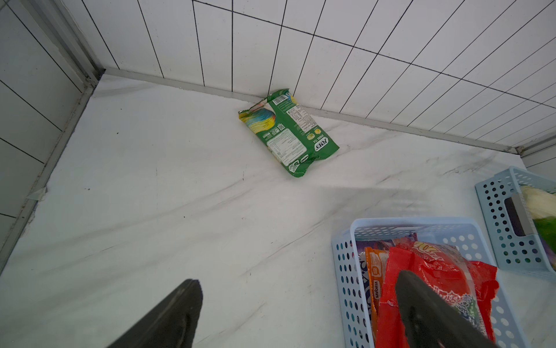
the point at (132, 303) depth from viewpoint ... 24.2 cm.
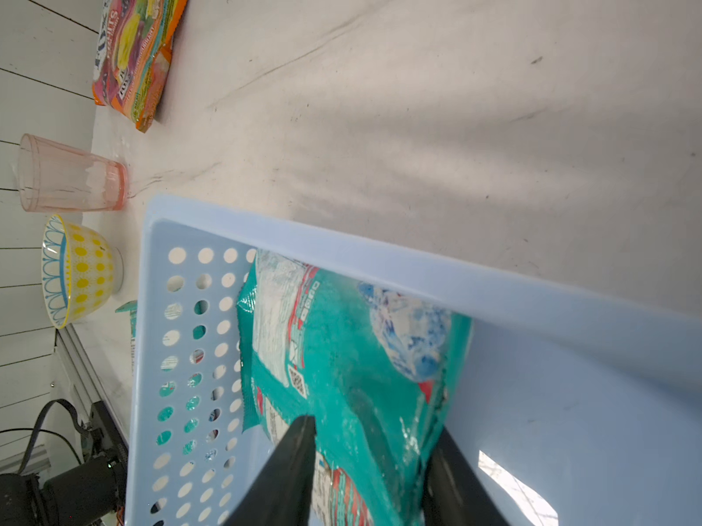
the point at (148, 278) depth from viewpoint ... 15.8 cm.
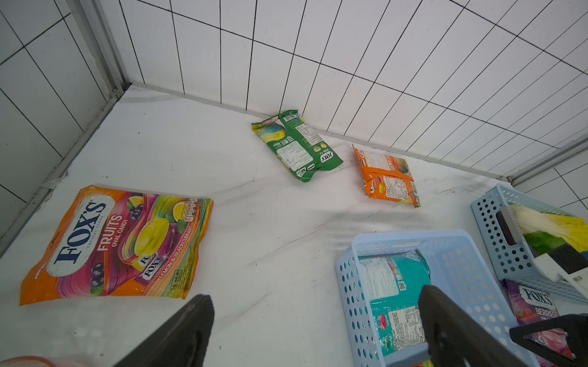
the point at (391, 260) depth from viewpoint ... 34.7 cm.
